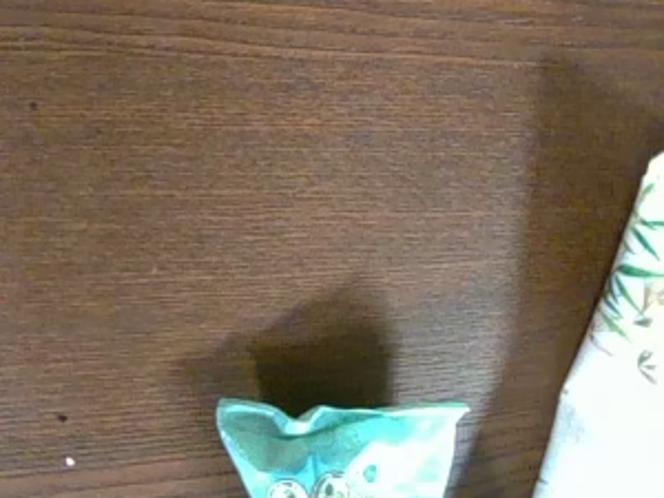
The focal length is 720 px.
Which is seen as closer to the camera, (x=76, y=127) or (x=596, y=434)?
(x=76, y=127)

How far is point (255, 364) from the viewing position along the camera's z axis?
0.261 metres

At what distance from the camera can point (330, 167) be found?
24.9 cm

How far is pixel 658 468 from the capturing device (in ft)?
0.830

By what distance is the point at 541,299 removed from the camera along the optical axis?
275 millimetres

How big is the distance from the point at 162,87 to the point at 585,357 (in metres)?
0.177

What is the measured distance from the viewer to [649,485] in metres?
0.255

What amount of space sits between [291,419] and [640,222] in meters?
0.131

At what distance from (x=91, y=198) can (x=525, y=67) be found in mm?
157

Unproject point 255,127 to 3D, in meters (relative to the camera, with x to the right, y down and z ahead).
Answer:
(-0.026, -0.041, 0.241)

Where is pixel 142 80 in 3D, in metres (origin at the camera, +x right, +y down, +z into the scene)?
(-0.062, -0.055, 0.231)

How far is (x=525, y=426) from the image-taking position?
11.28 inches

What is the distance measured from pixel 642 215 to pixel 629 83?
0.058 m

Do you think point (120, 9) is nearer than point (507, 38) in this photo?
Yes

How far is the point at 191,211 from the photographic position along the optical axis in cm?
24.4

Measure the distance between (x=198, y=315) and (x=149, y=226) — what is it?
0.035 meters

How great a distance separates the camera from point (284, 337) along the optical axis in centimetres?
26.0

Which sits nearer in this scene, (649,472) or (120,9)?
(120,9)

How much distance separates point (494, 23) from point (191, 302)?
14.3 centimetres

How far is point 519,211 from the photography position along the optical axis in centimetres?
26.5

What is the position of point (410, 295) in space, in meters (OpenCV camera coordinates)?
(0.029, 0.016, 0.265)
